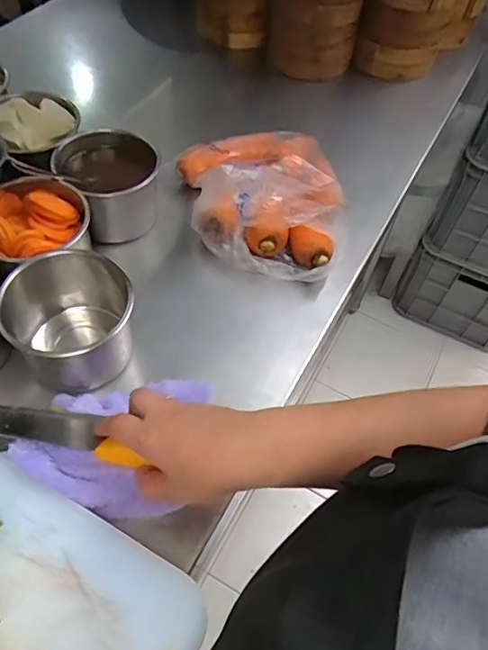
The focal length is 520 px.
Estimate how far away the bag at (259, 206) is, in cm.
61.4
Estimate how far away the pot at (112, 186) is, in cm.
62.4
